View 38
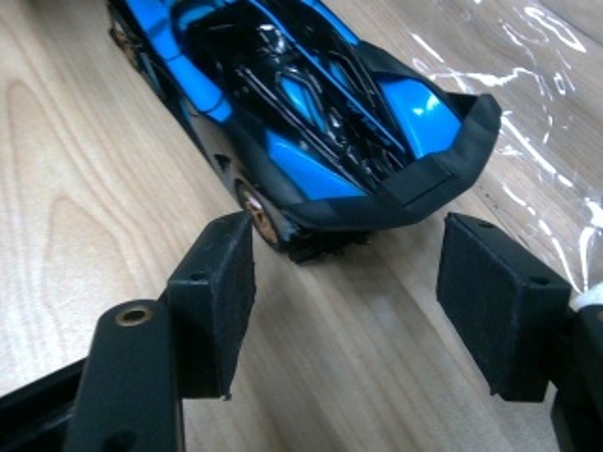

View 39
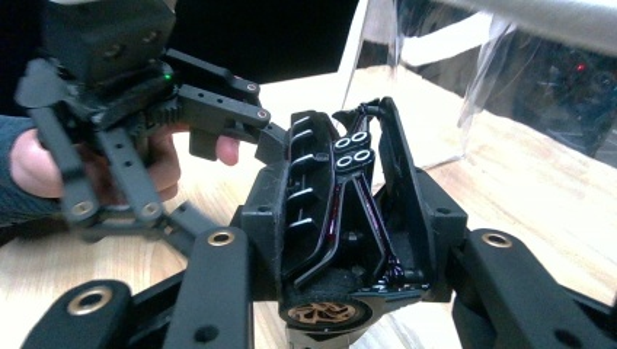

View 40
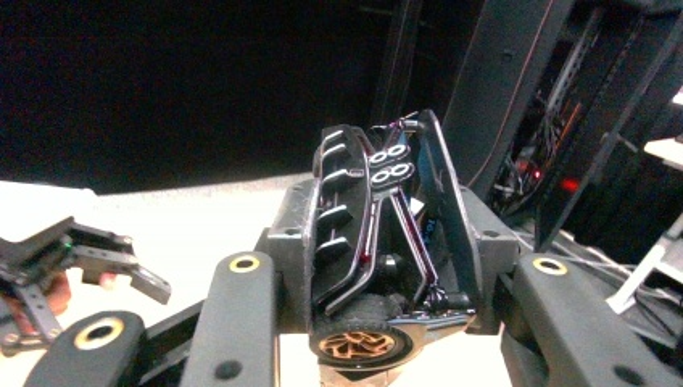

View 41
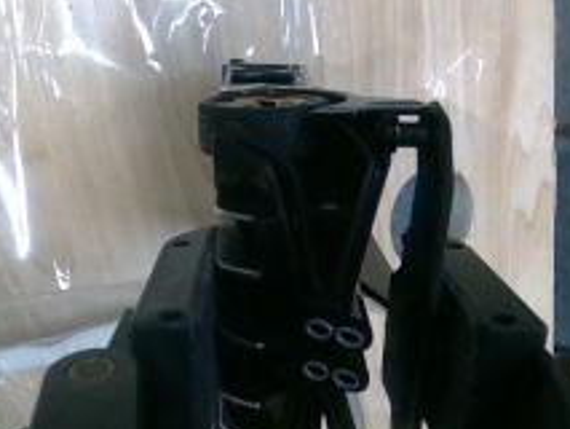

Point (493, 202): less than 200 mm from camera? nope
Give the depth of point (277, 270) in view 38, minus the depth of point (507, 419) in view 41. 42 mm
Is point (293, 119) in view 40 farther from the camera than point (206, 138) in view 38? yep
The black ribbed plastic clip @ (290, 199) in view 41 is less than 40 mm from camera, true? nope
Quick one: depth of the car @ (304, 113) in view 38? ~90 mm
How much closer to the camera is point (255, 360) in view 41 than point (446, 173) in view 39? 246 mm
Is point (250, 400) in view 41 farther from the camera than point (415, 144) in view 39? nope
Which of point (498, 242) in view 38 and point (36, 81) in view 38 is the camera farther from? point (36, 81) in view 38
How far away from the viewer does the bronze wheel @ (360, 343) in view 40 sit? ~86 mm
